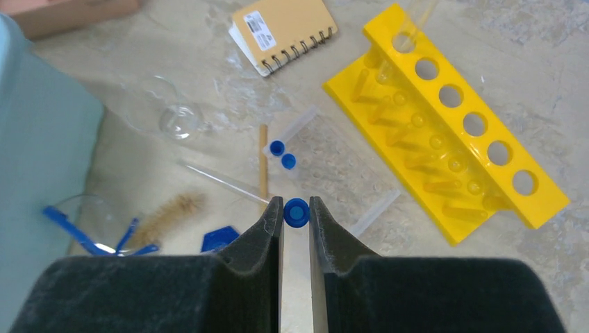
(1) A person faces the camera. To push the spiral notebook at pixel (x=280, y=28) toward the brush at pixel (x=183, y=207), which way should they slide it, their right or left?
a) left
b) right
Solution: b)
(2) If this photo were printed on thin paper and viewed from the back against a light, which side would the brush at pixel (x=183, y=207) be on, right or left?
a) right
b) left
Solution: a)
